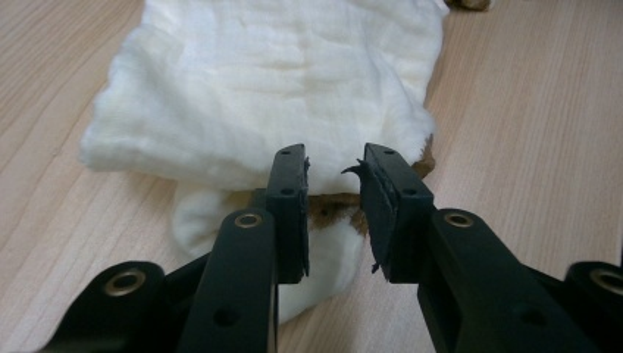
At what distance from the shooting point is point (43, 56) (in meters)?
0.15

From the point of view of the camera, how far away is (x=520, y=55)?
6.79 inches

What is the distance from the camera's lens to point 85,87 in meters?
0.15

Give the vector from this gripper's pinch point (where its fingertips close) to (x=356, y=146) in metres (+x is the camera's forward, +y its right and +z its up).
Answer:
(0.002, 0.006, 0.013)

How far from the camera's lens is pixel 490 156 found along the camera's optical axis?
148mm

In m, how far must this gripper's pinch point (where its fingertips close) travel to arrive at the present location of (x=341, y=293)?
0.04

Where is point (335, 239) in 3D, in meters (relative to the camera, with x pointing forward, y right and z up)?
(0.122, 0.009, -0.024)

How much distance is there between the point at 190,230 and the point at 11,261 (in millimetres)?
72

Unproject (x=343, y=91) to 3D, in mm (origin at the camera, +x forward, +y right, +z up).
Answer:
(117, 12, 31)

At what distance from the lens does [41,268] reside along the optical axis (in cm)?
11.8

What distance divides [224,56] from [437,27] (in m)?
0.10

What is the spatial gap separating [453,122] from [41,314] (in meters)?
0.18

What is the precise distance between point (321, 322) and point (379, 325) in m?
0.02

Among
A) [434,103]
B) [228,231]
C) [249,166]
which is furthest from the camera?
[434,103]

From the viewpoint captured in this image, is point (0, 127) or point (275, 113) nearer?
point (275, 113)

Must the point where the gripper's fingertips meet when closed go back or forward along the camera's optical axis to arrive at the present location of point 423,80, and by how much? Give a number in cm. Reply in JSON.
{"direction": "forward", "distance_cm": 3.5}

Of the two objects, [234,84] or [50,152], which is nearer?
[234,84]

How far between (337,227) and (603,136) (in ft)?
0.48

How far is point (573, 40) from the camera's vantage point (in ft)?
0.59

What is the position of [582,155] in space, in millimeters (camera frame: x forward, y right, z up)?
(152, 130, 10)

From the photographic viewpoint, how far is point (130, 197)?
0.425 feet

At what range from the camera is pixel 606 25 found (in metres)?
0.18

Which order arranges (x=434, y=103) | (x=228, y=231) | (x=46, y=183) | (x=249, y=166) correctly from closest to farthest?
(x=228, y=231) < (x=249, y=166) < (x=46, y=183) < (x=434, y=103)

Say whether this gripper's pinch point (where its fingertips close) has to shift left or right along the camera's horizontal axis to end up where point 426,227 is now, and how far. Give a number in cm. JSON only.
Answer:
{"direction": "right", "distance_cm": 1.7}

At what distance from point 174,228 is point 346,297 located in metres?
0.07

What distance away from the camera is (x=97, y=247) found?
0.399ft

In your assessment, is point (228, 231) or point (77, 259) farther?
point (77, 259)
